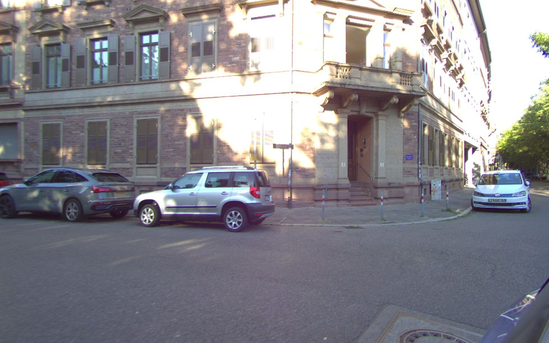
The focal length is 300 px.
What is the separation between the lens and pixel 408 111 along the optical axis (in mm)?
13772

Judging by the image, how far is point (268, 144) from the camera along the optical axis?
1242 cm

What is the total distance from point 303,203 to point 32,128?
47.7 feet

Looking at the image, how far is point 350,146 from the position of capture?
15408mm

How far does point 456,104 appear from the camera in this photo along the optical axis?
2157cm

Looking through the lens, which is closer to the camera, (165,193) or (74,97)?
(165,193)

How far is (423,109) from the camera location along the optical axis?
14.6 metres

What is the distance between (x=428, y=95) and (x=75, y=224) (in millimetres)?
16054

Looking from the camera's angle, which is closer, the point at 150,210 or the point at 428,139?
the point at 150,210

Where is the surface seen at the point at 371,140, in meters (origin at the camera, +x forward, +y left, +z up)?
(13.64, -4.40, 1.35)

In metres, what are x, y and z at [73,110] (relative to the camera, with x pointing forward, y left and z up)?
(14.68, 9.98, 2.93)

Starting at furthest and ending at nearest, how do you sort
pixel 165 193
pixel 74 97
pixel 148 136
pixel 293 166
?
1. pixel 74 97
2. pixel 148 136
3. pixel 293 166
4. pixel 165 193

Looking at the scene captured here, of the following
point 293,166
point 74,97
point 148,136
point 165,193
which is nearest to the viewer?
point 165,193

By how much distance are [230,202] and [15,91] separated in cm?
1546

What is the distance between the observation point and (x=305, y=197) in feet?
40.4

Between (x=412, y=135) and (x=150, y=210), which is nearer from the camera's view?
(x=150, y=210)

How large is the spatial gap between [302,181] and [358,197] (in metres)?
2.78

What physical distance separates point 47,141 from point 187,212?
11.9 meters

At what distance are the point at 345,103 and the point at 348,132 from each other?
93.5 inches

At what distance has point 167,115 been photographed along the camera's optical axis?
44.3 ft

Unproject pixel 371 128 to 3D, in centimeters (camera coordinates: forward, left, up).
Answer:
(1363, -441, 189)

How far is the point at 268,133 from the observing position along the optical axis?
12.4 meters

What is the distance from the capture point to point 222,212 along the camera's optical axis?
25.5 ft
